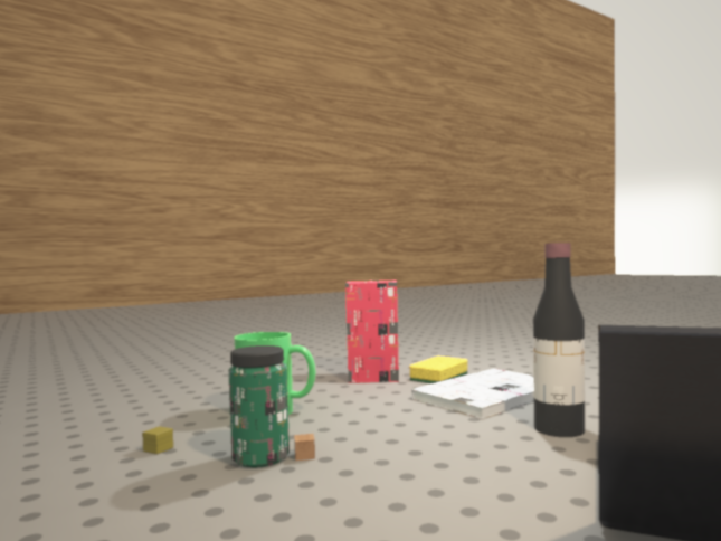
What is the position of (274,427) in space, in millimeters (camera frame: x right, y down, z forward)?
(-90, 166, 544)

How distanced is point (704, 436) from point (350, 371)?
63.0cm

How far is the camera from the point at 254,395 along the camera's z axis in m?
0.54

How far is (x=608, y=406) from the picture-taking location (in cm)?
33.6

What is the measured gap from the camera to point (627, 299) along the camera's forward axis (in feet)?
7.67

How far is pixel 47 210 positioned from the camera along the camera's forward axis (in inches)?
100.49

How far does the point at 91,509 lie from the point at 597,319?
1.57 m

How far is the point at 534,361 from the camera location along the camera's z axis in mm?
624

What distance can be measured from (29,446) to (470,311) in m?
1.60

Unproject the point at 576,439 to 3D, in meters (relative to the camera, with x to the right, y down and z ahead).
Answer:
(0.253, 0.199, 0.589)

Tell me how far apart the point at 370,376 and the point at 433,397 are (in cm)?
17.0

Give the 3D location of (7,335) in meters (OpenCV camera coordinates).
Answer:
(-1.120, 0.209, 1.679)

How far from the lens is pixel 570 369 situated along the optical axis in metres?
0.59

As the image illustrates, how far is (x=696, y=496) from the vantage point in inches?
13.71

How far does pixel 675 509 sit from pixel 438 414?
14.43 inches

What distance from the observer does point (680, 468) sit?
0.34m

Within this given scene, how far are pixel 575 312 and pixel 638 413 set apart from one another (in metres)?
0.28

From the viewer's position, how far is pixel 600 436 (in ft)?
1.15
